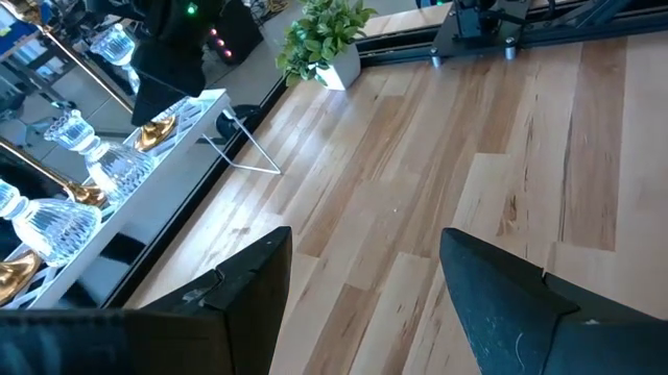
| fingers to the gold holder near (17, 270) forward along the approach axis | 19 centimetres |
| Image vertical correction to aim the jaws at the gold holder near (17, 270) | Down |
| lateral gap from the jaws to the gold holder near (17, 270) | Left: 33 centimetres |
